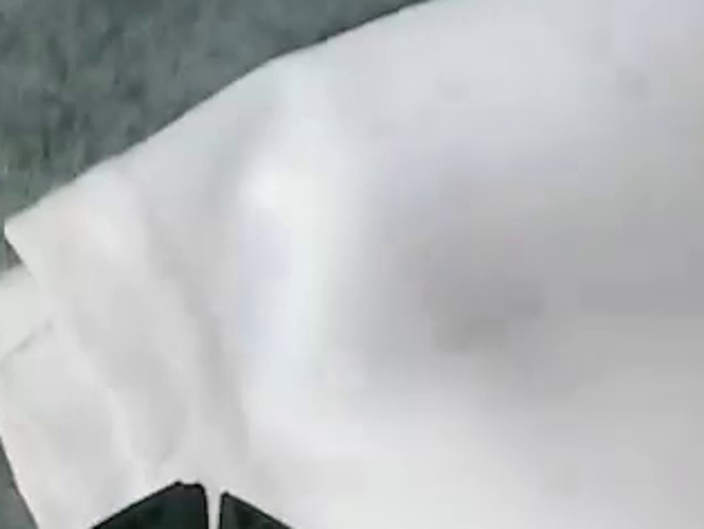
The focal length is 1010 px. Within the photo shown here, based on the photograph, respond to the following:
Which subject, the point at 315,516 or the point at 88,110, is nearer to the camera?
the point at 88,110

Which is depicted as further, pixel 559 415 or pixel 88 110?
pixel 559 415

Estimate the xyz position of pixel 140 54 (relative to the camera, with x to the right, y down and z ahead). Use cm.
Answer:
(-3.4, -3.4, 16.5)

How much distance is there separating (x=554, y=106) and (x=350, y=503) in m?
0.080

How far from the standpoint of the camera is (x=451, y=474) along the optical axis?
189 mm

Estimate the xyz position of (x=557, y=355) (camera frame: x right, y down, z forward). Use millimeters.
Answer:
(37, 17, 185)

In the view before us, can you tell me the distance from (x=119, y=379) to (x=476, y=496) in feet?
0.232

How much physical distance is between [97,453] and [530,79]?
102 mm

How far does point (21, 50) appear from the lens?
0.537 feet

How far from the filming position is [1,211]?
0.561 ft

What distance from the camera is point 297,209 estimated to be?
17.4cm

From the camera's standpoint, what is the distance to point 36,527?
0.188 meters

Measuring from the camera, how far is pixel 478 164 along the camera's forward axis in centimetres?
17.4

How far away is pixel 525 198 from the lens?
0.177 metres

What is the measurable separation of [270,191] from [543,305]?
0.053 meters

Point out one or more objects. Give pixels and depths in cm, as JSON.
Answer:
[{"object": "shirt", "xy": [550, 310], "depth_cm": 18.3}]

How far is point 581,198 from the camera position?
6.99 inches
